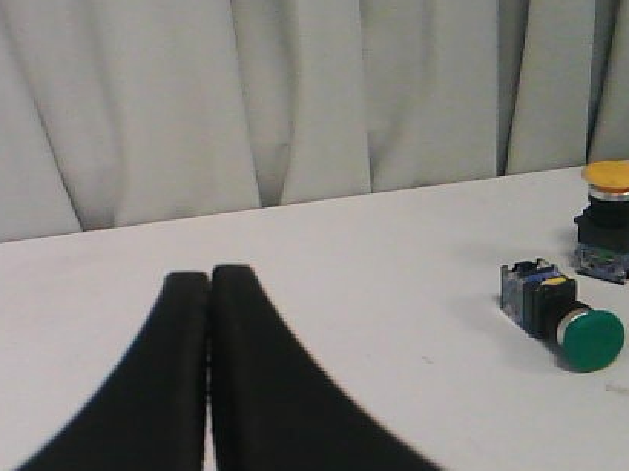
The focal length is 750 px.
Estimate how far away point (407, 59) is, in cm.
65.2
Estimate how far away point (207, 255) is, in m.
0.630
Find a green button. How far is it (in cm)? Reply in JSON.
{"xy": [596, 335], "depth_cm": 43.0}
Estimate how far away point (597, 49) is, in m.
0.657
